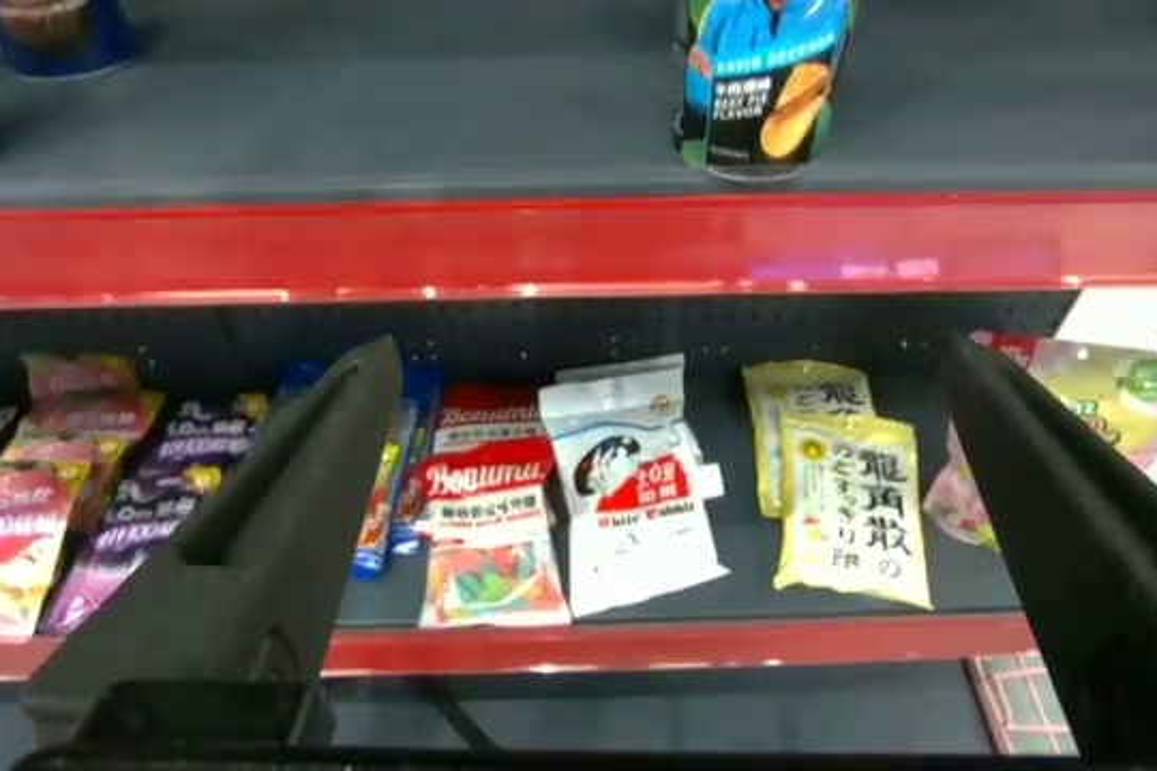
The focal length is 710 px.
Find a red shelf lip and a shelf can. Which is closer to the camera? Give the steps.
Red shelf lip: at (802, 243), depth ≈ 29.2 cm
Shelf can: at (759, 46), depth ≈ 25.1 cm
Comparison: 25.1 < 29.2
Closer: shelf can
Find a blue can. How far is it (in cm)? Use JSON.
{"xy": [65, 39], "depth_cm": 36.2}
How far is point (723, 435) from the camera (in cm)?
71.5
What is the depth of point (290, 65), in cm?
38.7
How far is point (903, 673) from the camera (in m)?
0.941
